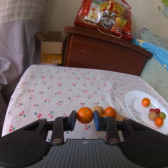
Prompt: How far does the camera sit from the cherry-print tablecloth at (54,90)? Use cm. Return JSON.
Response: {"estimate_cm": 25.6}

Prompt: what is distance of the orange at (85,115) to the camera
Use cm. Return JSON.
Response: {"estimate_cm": 13.2}

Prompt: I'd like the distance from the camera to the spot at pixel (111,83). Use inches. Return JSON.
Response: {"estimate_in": 13.7}

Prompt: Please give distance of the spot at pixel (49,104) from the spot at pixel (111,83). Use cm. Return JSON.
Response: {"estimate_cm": 23.2}

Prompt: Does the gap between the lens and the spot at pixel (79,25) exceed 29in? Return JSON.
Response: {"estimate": false}

